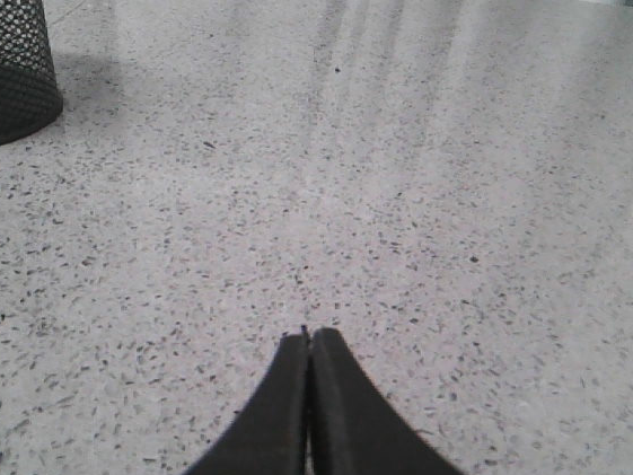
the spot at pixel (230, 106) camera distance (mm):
284
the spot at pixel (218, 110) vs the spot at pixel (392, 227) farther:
spot at pixel (218, 110)
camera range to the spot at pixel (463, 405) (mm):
157
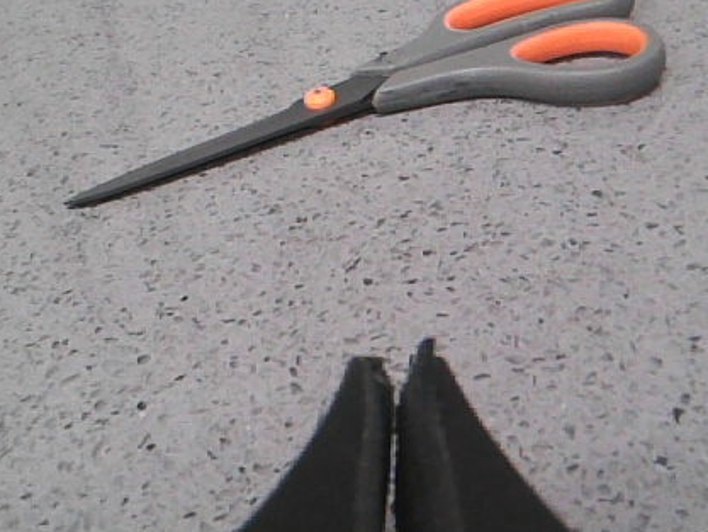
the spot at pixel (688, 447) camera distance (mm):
160
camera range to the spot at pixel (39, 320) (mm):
212
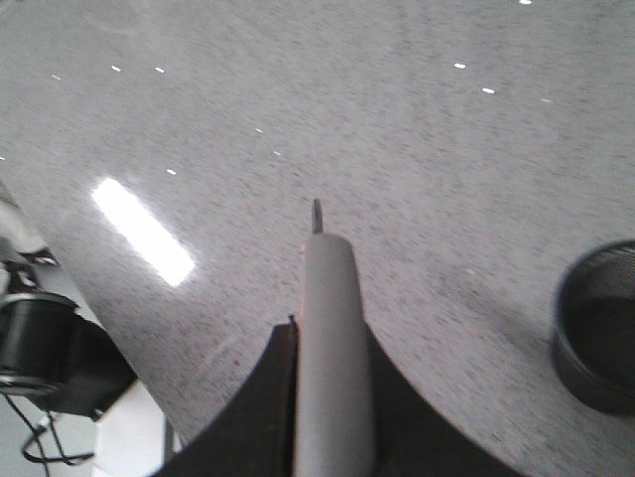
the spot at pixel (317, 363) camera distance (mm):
79
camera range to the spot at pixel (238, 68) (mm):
622
